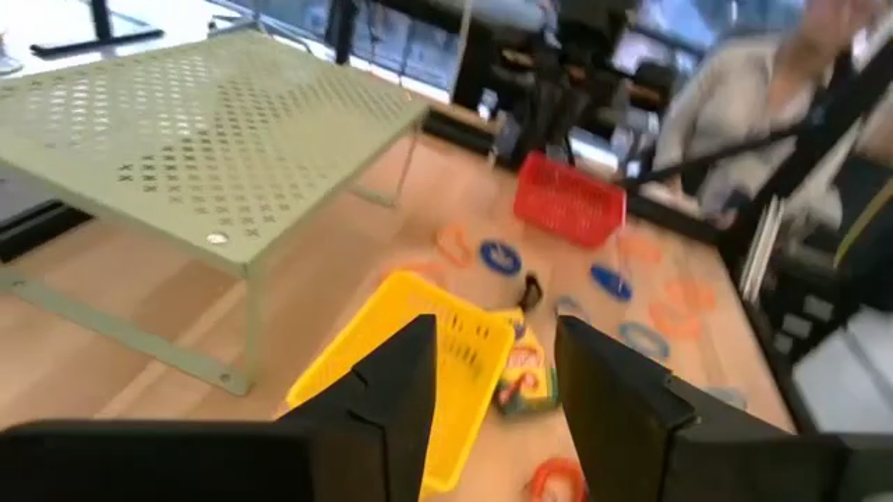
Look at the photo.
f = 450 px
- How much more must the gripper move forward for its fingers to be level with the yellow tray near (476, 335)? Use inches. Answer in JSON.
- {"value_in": 9.7}
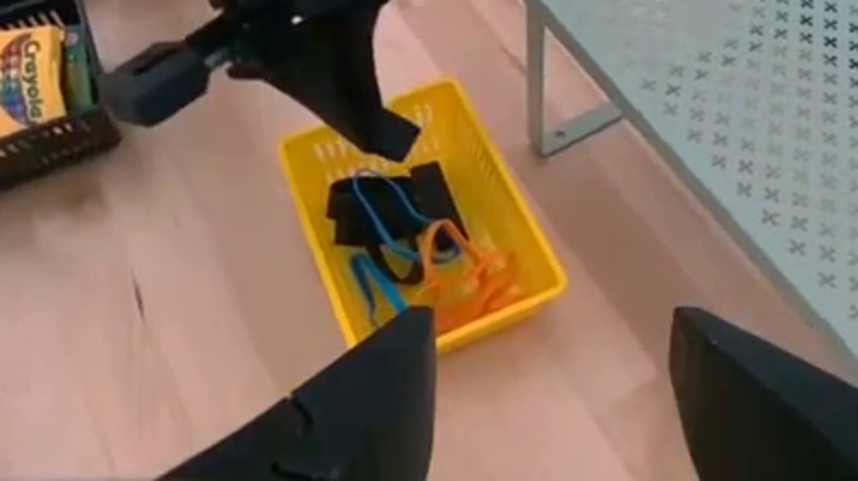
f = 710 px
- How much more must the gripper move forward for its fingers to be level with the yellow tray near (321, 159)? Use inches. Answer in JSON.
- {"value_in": 12.2}
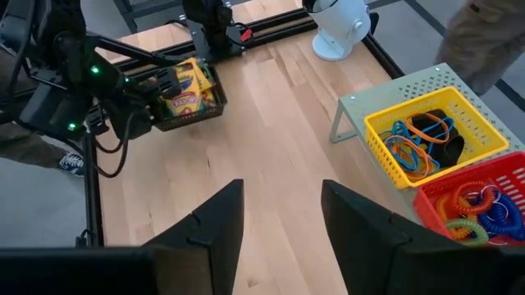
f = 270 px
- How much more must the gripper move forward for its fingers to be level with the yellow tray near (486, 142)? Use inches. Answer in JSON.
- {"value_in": 10.0}
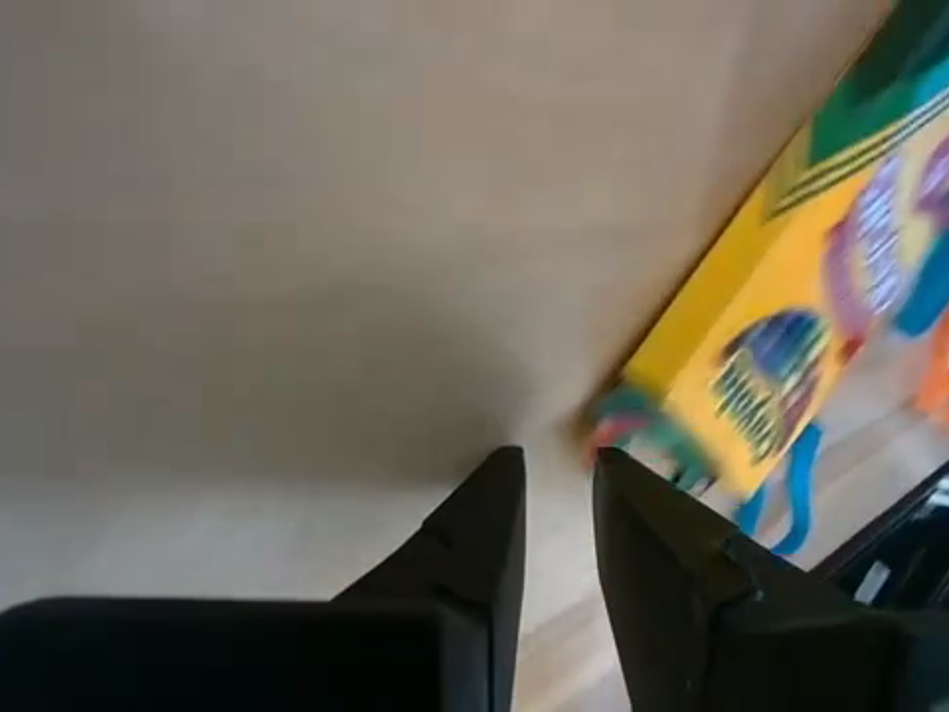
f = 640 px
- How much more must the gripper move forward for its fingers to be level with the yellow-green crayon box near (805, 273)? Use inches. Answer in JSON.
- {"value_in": 1.0}
